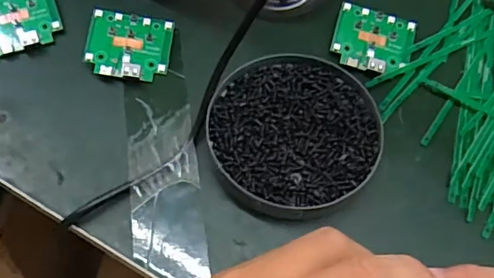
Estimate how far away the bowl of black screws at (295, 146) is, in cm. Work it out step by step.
Edge pixels: (206, 136), (383, 136)
Actual span: about 11.9 cm
Span in pixels = 383 - 206 = 177 px
Focal length: about 510 px
Distance = focal length * actual span / span in pixels = 510 * 11.9 / 177 = 34.3 cm
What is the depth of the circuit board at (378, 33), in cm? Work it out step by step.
Edge pixels: (334, 29), (409, 51)
Actual span: about 5.9 cm
Span in pixels = sqrt((409 - 334)^2 + (51 - 29)^2) = 78 px
Distance = focal length * actual span / span in pixels = 510 * 5.9 / 78 = 38.6 cm
